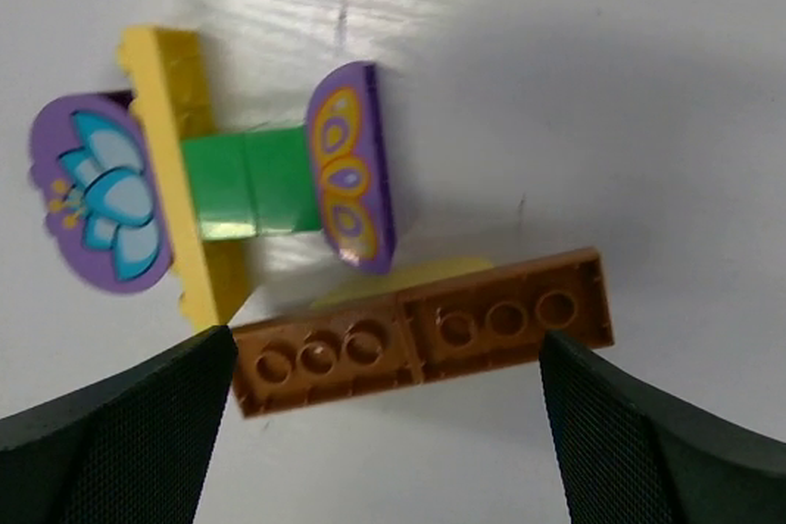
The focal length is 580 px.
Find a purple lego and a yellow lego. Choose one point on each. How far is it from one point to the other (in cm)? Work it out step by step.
Purple lego: pixel (342, 122), depth ≈ 16.5 cm
Yellow lego: pixel (162, 59), depth ≈ 16.5 cm
Offset across the image ≈ 5.5 cm
Depth offset = 16.5 − 16.5 = 0.0 cm
Total distance = √(offset across the image² + depth offset²) = √(5.5² + 0.0²) = 5.5 cm
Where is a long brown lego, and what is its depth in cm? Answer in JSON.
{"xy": [483, 321], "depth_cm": 18.5}
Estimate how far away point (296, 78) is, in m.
0.192
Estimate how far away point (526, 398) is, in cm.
22.8
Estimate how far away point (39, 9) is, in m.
0.190
